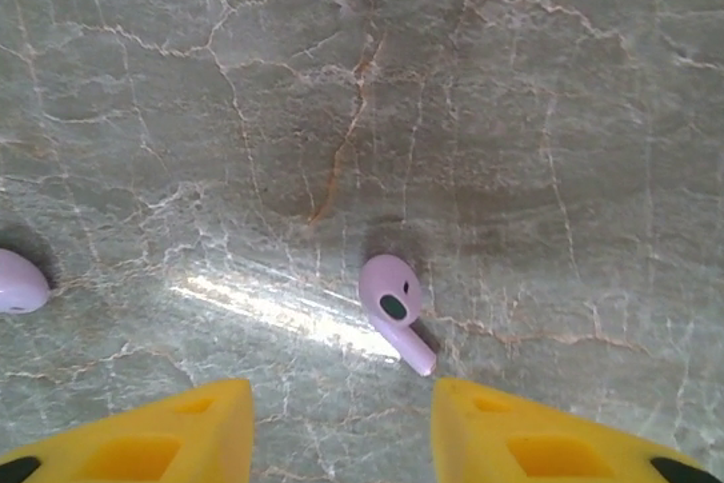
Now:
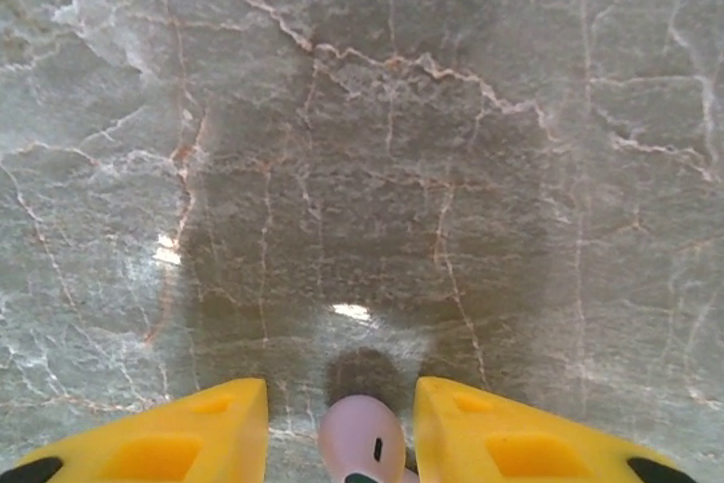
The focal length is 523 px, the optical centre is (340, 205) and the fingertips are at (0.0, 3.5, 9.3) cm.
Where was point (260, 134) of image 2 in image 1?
[421, 53]
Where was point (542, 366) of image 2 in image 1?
[618, 246]
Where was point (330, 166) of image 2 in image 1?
[468, 77]
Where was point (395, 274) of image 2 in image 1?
[509, 165]
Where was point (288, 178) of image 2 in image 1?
[437, 87]
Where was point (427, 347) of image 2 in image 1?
[529, 228]
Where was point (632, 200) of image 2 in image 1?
[689, 105]
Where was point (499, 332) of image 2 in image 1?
[586, 216]
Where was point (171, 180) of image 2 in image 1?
[350, 88]
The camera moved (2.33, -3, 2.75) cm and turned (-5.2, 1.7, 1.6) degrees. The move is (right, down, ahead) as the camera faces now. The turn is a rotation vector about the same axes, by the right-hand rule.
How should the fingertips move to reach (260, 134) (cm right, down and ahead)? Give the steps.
Same point in image 1: (421, 53)
Lens distortion: small
With the camera's turn undone = (421, 53) rotated by (5.2, -1.7, -1.6) degrees = (402, -1)
Shift in x = 402 - 260 = 142 px
Pixels from centre = 402 - 340 = 62 px
Depth = (focal length × move right - pixels from centre × move ahead) / shift = (523 × 2.33 - 62 × 2.75) / 142 = (1218.59 - 170.5) / 142 = 1048.09 / 142 = 7.4 cm
Right of the camera = (x - centre x) × depth / focal length = (260 - 340) × 7.4 / 523 = -1.1 cm
Down from the camera = (y - centre y) × depth / focal length = (134 - 205) × 7.4 / 523 = -1.0 cm
From the fingertips = (right, down, depth) - fingertips = (-1.1, -1.0, 7.4) - (0.0, 3.5, 9.3) = (-1.1, -4.5, -1.9) cm
Is that point where the fingertips would close? no
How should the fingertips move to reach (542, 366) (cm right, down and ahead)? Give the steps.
Same point in image 1: (618, 246)
Lens distortion: small
With the camera's turn undone = (618, 246) rotated by (5.2, -1.7, -1.6) degrees = (598, 191)
Shift in y = 191 - 366 = -175 px
Pixels from centre = 191 - 205 = -14 px
Depth = (focal length × move down - pixels from centre × move ahead) / shift = (523 × (-3) - (-14) × 2.75) / (-175) = (-1569 - (-38.5)) / (-175) = -1530.5 / (-175) = 8.7 cm
Right of the camera = (x - centre x) × depth / focal length = (542 - 340) × 8.7 / 523 = 3.4 cm
Down from the camera = (y - centre y) × depth / focal length = (366 - 205) × 8.7 / 523 = 2.7 cm
From the fingertips = (right, down, depth) - fingertips = (3.4, 2.7, 8.7) - (0.0, 3.5, 9.3) = (3.4, -0.8, -0.6) cm
Is that point where the fingertips would close? maybe
